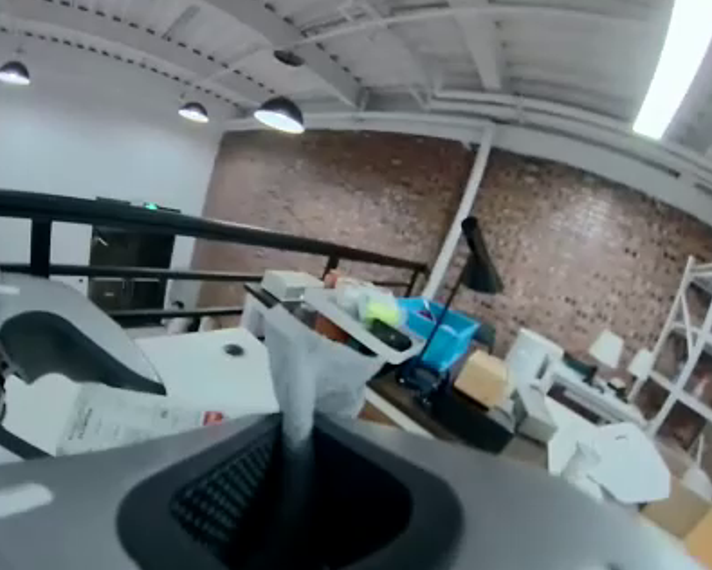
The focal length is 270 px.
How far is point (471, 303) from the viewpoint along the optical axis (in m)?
2.65

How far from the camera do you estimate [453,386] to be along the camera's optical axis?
67.6 cm

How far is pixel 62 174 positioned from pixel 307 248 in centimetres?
522.1

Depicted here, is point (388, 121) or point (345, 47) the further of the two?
point (388, 121)

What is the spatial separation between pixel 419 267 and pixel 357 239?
985mm

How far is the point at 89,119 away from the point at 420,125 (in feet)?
17.44

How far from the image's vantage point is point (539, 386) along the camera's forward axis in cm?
98.2

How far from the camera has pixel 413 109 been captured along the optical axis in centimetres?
297.3

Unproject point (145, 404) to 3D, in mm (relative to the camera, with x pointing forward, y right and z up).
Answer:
(105, -105, -63)

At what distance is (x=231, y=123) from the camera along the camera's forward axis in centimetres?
482.2

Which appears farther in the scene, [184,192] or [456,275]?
[184,192]

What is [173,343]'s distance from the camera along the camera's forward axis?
499 millimetres

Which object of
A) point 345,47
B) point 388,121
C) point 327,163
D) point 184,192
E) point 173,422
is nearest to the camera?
point 173,422

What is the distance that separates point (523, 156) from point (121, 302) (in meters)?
6.43

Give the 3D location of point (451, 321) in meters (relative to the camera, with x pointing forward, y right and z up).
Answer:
(1.274, 0.451, -0.172)

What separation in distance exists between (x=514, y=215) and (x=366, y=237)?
1.63m

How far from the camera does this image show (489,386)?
0.63 meters

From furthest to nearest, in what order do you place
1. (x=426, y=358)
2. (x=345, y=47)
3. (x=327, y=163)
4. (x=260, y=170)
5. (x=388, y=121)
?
(x=260, y=170)
(x=327, y=163)
(x=388, y=121)
(x=345, y=47)
(x=426, y=358)

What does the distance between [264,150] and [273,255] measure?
2.02 m

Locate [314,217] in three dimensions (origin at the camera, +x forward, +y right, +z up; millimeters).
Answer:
(3755, -572, 967)

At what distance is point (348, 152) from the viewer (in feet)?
11.30

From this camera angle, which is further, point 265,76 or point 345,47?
point 265,76

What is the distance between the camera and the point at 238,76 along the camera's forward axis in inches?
134.81
